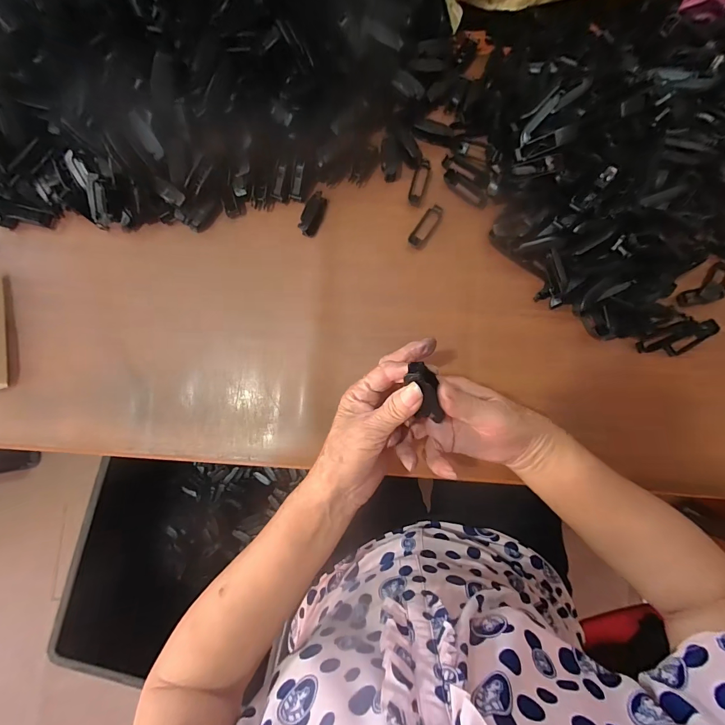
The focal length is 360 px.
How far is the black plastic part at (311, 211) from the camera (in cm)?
41.0
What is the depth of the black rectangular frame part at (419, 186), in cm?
41.3
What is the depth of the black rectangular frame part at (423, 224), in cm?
40.6
